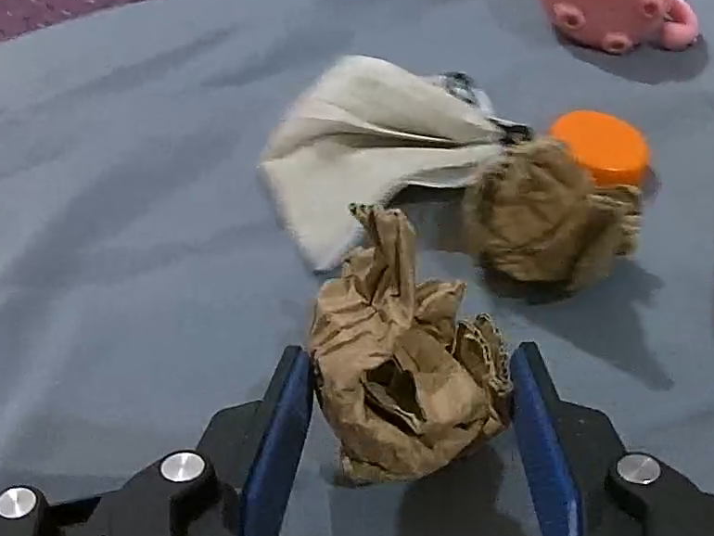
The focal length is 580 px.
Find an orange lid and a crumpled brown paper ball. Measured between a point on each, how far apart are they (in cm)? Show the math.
Orange lid: at (604, 150), depth ~ 20.1 cm
Crumpled brown paper ball: at (409, 382), depth ~ 10.8 cm
Gap in the image plane ~ 9.1 cm
Depth gap = 20.1 - 10.8 = 9.3 cm
Distance = sqrt(gap in the image plane**2 + depth gap**2) = sqrt(9.1**2 + 9.3**2) = 13.0 cm
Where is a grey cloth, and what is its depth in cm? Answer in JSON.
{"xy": [363, 141], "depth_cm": 20.0}
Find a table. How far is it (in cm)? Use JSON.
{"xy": [38, 206], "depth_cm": 20.5}
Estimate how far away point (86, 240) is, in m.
0.19
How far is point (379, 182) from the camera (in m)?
0.18
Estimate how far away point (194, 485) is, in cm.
7.0
